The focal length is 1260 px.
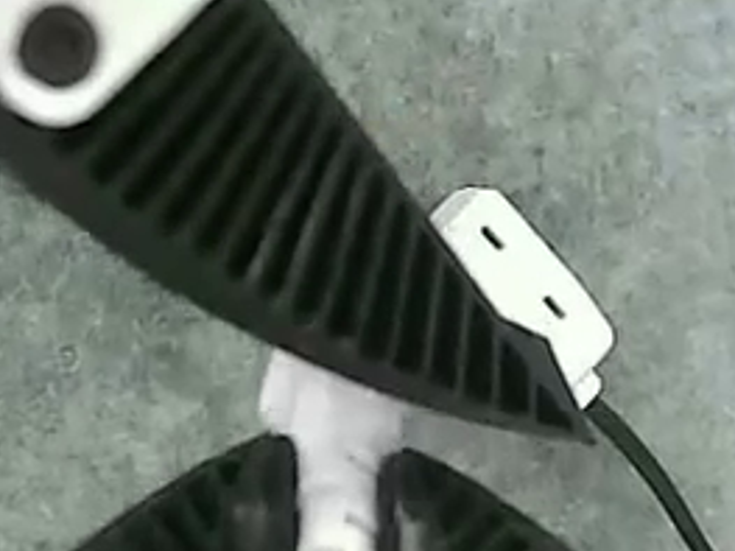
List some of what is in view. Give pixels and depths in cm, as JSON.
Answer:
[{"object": "white outlet socket", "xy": [518, 278], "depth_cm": 28.2}, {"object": "white two-prong plug", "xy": [322, 420], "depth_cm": 14.1}]

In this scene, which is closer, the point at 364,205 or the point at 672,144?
the point at 364,205

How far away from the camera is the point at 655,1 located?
0.311m

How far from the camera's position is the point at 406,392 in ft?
0.392

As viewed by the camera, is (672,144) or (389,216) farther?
(672,144)

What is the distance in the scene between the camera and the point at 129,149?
9.2cm

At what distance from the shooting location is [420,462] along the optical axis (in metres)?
0.131

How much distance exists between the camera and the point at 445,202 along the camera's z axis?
0.290 m

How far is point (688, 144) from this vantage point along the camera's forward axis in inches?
12.33

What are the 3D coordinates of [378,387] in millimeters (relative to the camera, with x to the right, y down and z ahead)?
(1, 11, 119)

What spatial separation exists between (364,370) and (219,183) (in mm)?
26

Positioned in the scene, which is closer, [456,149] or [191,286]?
[191,286]

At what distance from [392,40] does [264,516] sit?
0.188 metres

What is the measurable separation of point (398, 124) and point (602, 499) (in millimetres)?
104

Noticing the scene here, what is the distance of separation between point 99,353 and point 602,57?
139 mm

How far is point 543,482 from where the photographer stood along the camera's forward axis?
303 mm

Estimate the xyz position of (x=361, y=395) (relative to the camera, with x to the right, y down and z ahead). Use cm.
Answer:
(-0.1, 1.4, 14.4)

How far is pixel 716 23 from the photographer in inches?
12.43
